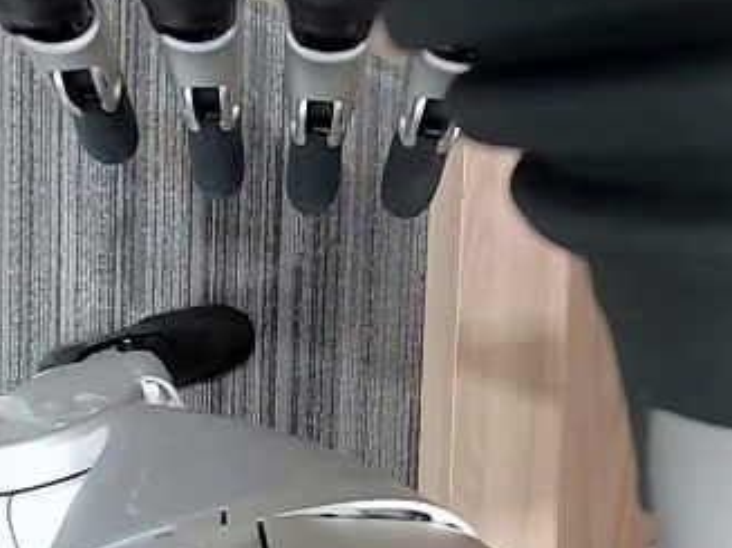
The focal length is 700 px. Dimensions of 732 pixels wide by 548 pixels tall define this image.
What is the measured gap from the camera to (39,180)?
57.7cm

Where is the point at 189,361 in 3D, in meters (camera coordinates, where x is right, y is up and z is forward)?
(-0.149, -0.073, 0.579)

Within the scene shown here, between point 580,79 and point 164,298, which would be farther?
point 164,298

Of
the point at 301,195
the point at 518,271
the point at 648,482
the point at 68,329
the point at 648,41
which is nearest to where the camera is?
the point at 648,41

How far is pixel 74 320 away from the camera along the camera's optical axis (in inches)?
22.69

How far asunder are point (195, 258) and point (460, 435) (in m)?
0.285

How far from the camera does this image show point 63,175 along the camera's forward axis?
58.5cm

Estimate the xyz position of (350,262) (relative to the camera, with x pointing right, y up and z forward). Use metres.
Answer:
(-0.015, 0.009, 0.669)

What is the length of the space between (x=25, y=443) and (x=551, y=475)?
1.668 ft

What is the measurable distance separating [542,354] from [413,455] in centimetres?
15.1

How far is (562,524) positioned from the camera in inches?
26.12

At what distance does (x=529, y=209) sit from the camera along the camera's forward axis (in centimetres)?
6.9

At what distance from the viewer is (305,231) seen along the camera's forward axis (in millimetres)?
656

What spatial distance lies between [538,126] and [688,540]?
0.148 ft

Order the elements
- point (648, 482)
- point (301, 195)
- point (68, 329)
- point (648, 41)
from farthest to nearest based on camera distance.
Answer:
point (68, 329) → point (301, 195) → point (648, 482) → point (648, 41)

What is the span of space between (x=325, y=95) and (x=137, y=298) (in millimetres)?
468

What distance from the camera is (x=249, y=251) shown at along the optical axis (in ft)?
2.086

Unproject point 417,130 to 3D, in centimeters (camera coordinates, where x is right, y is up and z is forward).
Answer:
(1.0, 3.0, 16.4)

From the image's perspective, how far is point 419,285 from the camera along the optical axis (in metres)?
0.691

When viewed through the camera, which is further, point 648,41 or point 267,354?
point 267,354

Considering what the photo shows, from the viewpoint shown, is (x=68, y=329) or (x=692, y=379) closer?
(x=692, y=379)

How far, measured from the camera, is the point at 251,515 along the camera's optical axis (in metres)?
0.132

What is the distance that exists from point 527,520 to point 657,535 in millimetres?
620
